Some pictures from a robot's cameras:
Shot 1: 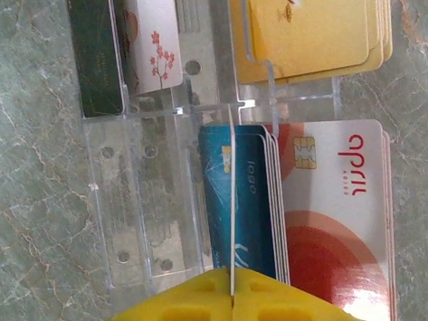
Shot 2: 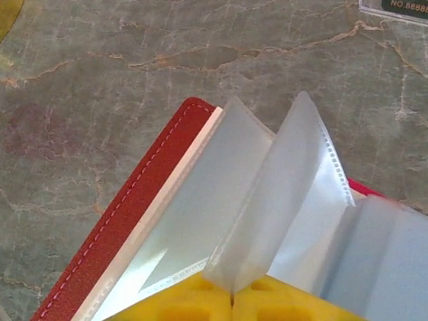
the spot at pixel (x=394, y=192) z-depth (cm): 14
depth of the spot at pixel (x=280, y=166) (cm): 9
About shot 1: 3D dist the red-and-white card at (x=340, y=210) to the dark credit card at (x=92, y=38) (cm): 13
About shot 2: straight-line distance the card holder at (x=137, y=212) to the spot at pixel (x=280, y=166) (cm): 5
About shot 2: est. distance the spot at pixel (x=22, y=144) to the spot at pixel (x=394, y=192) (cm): 26
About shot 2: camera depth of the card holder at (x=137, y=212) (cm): 12
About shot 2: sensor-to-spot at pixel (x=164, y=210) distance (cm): 11
